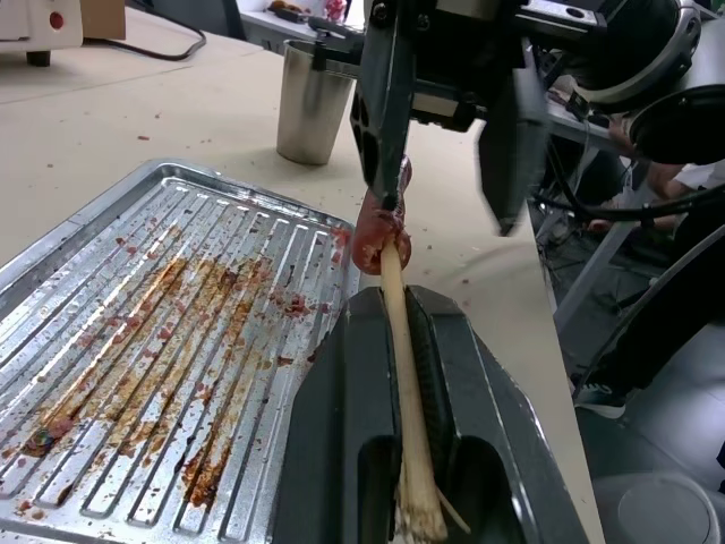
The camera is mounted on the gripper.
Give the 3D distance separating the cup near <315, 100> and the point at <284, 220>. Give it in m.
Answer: 0.132 metres
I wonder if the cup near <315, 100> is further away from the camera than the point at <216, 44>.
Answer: no
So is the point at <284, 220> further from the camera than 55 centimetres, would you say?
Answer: no
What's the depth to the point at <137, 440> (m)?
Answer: 0.144 metres
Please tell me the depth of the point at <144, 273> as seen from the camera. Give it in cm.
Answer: 20.9 centimetres
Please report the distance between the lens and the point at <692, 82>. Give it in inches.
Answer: 9.2 inches
